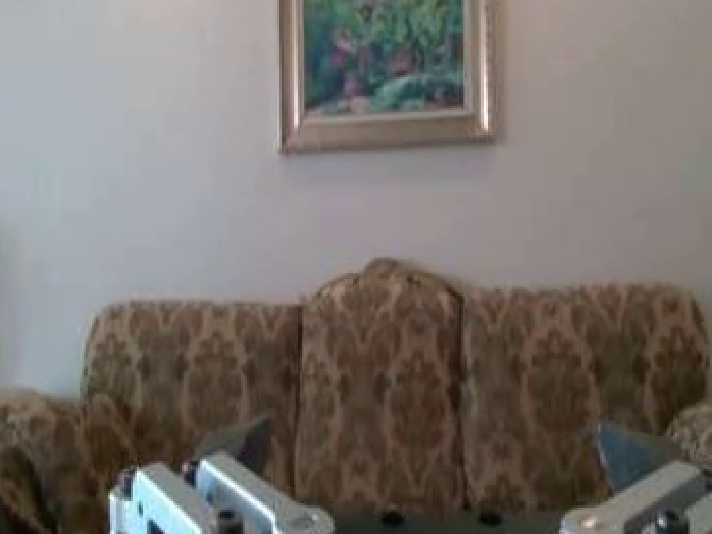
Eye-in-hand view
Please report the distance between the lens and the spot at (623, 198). 91.0 in
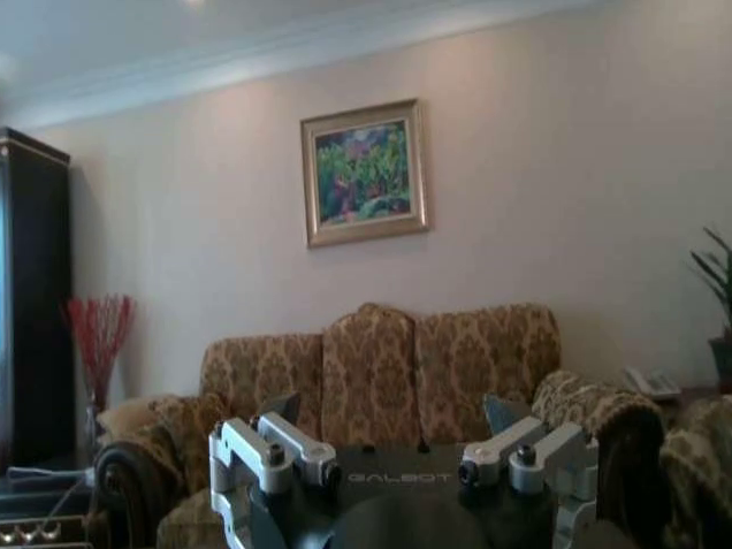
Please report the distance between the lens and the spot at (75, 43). 98.2 in
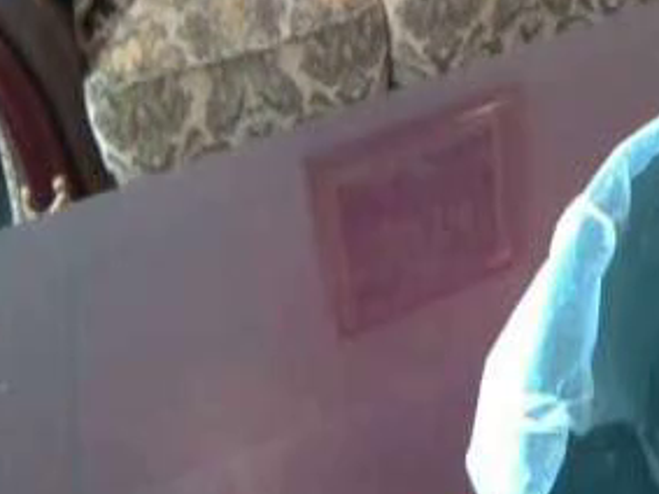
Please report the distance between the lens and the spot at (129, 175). 55.4 in
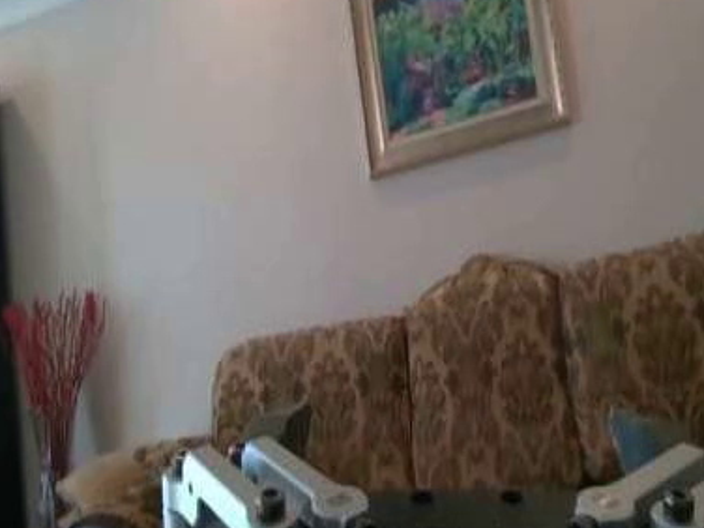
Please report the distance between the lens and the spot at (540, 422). 73.9 in
